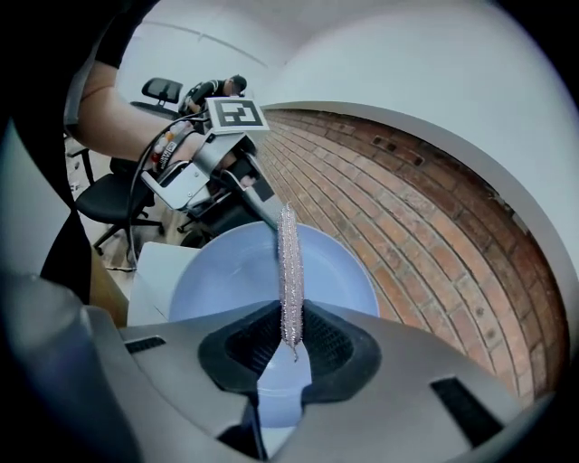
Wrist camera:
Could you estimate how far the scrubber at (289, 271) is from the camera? 11.0 cm
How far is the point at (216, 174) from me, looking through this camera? 13.9 cm
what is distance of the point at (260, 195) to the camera 14.7 cm
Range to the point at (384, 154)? 41.7 cm
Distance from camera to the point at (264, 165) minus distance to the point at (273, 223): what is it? 106.3 cm
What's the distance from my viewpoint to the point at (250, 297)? 16.5 cm
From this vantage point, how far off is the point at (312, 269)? 19.6 cm
